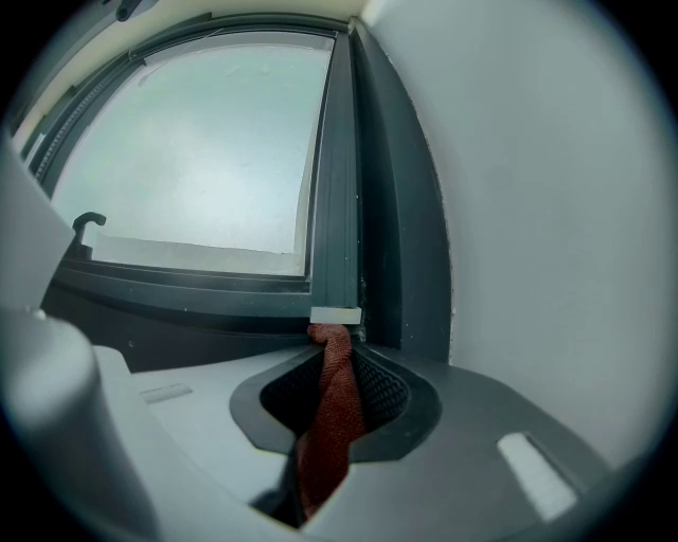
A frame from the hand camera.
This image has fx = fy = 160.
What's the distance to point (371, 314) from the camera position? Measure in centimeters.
10.1
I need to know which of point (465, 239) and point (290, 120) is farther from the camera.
point (290, 120)
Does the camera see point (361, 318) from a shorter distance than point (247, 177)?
Yes.
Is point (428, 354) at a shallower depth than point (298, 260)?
Yes.
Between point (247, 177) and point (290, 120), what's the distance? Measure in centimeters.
13.4
